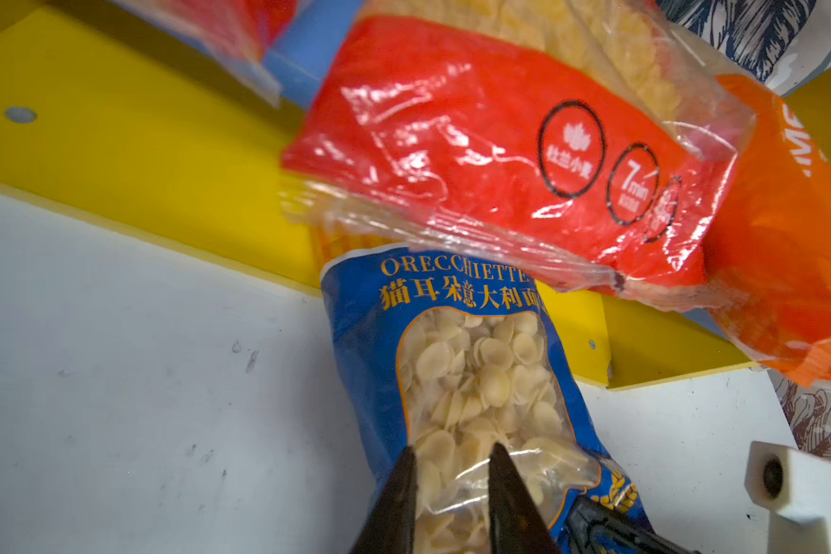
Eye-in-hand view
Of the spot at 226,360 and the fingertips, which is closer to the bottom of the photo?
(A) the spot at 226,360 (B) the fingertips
B
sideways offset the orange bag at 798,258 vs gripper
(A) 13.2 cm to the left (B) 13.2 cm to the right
B
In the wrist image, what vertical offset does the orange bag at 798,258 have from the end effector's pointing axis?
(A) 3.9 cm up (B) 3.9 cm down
A
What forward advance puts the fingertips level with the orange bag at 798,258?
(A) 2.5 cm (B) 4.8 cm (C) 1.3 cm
B
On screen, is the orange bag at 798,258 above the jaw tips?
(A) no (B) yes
B
